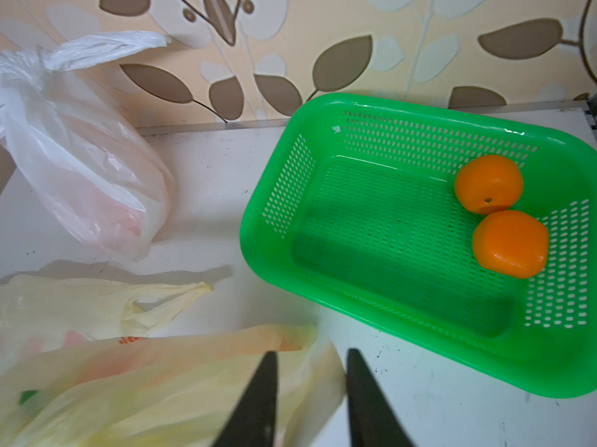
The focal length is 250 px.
the green basket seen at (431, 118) depth along approach from the fingertips ... 29.3 cm
L/R of the green basket w.r.t. gripper ... right
